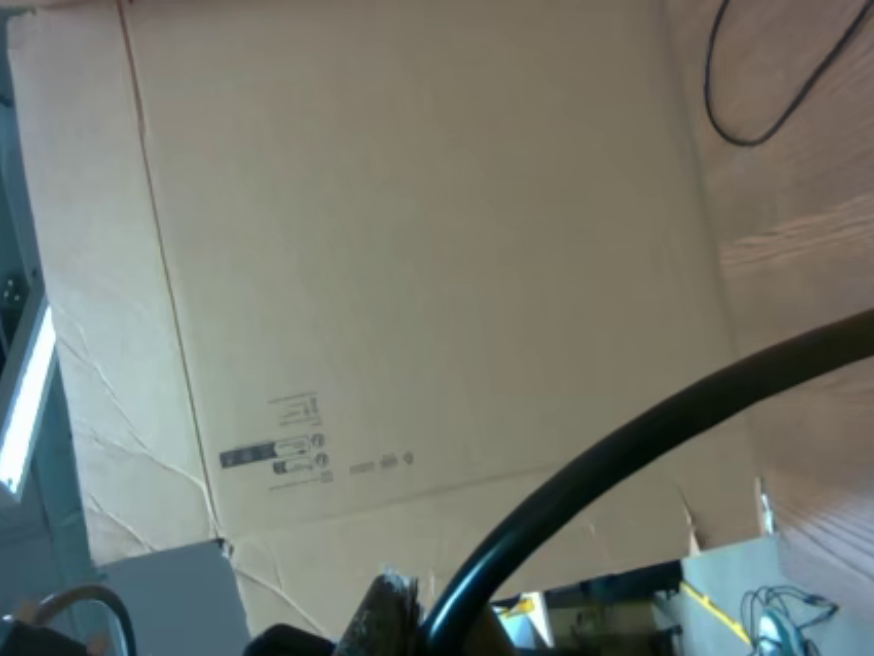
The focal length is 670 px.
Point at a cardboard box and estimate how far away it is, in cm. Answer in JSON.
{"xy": [377, 249], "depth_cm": 81.8}
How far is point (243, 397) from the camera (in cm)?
80.5
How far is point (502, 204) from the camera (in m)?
0.83
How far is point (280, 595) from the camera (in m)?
0.81
